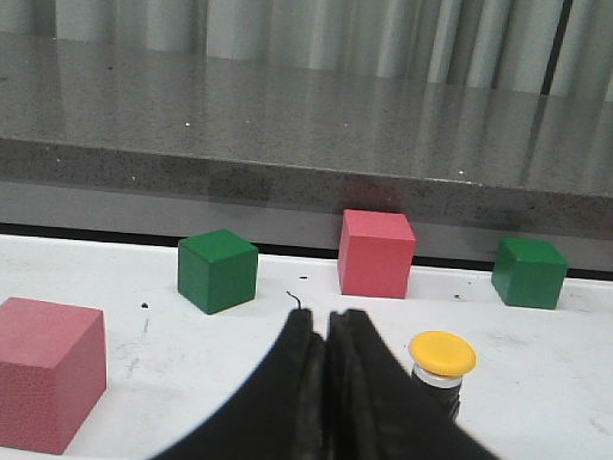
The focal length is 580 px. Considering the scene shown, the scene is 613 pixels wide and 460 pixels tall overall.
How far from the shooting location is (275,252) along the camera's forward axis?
0.608 metres

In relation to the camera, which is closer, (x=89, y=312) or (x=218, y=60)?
(x=89, y=312)

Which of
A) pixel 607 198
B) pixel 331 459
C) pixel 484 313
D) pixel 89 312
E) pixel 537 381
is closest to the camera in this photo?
pixel 331 459

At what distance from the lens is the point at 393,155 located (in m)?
0.627

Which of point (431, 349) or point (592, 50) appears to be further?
point (592, 50)

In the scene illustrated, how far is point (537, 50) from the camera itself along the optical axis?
1.135 m

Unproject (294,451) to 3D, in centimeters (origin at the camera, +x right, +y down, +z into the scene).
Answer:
(-0.1, 2.5, 6.7)

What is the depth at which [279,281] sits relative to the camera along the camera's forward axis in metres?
0.545

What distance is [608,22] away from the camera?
112.9 centimetres

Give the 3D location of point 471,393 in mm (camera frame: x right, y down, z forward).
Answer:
(119, 118, 422)

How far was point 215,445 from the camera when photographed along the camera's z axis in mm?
68

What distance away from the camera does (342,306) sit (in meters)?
0.513

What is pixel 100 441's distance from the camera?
0.352 m

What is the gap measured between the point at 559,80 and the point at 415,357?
1.013 metres

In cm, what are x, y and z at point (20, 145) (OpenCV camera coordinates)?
(-26.0, -7.8, 55.1)

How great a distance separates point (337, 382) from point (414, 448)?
3.4cm

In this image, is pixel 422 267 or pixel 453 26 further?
pixel 453 26

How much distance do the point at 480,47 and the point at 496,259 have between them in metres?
0.704

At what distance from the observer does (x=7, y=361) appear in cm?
31.9

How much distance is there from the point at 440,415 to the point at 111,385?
36.0 centimetres

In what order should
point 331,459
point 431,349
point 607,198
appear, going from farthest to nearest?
point 607,198
point 431,349
point 331,459

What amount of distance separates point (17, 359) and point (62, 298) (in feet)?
0.569

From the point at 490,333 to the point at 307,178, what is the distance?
0.218 m
